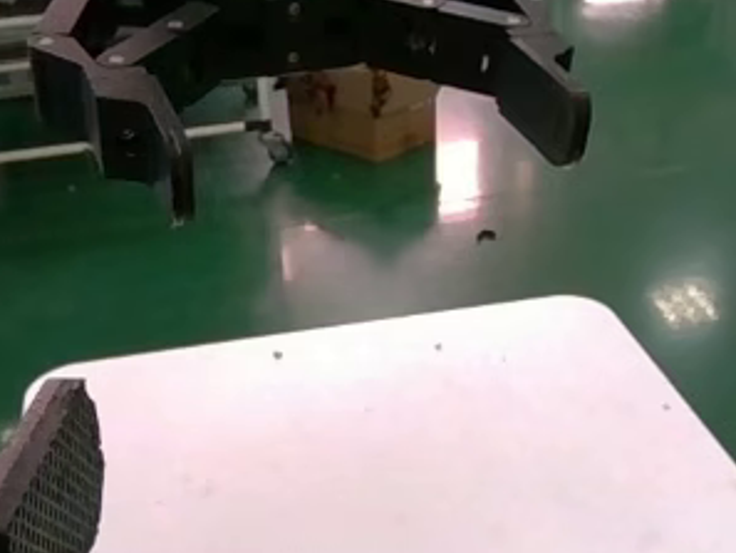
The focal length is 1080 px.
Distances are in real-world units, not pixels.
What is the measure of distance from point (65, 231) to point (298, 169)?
63.1cm

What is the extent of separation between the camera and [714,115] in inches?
122.84

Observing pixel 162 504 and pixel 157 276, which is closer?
pixel 162 504

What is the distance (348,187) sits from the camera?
2.794 metres

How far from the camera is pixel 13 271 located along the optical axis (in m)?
2.462

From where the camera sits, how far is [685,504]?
808 millimetres

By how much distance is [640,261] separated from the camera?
241.2cm

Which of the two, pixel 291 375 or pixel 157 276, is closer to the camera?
pixel 291 375

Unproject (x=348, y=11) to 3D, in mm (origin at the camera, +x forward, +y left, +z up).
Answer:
(333, 6, 80)

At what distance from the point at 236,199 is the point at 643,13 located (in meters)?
1.944

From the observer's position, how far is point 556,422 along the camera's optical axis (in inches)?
35.49

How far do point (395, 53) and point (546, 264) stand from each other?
2.125 m

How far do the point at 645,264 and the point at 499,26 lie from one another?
2176 mm

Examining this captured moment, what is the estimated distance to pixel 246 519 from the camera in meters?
0.813

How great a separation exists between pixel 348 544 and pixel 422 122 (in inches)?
89.10

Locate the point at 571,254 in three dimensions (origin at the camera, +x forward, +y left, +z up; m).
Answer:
(2.452, -0.459, 0.048)

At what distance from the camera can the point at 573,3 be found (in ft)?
13.338

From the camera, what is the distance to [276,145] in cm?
297.2

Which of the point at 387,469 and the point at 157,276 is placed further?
the point at 157,276

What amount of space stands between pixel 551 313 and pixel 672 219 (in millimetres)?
1632

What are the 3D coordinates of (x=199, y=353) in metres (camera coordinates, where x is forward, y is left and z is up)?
(1.005, 0.156, -0.072)
